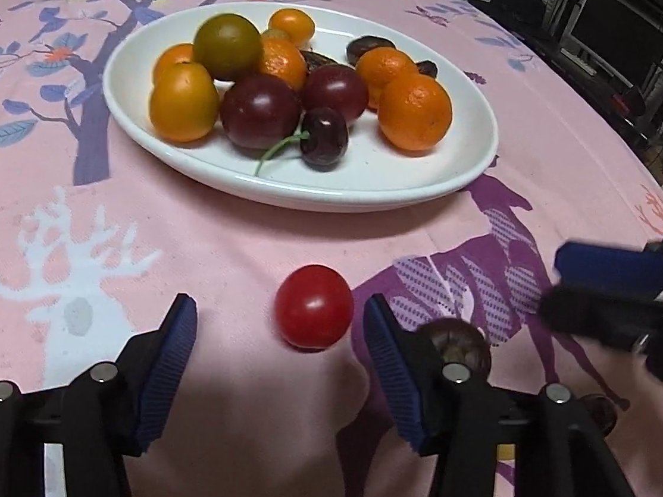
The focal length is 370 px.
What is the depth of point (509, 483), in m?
0.097
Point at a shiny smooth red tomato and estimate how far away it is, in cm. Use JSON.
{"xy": [314, 307], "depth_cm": 12.3}
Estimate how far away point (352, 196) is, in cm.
13.7
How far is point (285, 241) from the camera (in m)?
0.164
